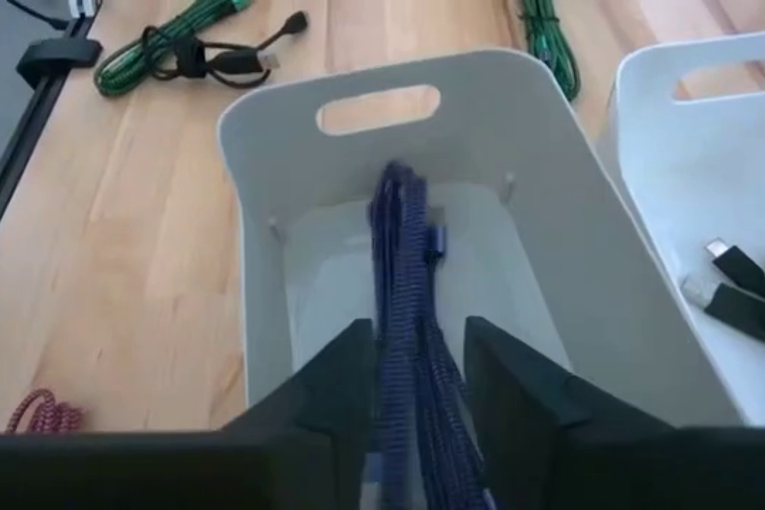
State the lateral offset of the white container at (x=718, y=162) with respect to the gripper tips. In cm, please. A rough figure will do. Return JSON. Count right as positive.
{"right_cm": 17}

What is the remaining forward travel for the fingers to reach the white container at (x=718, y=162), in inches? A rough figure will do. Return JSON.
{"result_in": 6}

